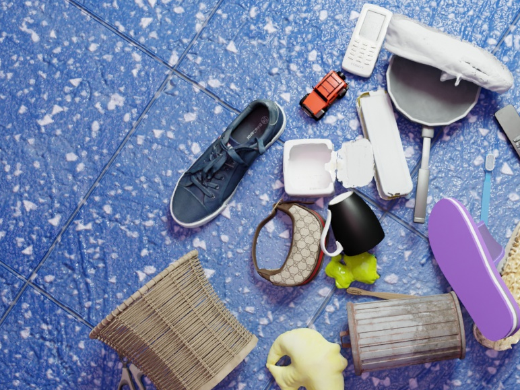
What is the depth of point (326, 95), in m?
1.145
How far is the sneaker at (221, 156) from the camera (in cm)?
113.5
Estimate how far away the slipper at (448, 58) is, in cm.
110.7
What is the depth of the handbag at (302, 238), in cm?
115.7
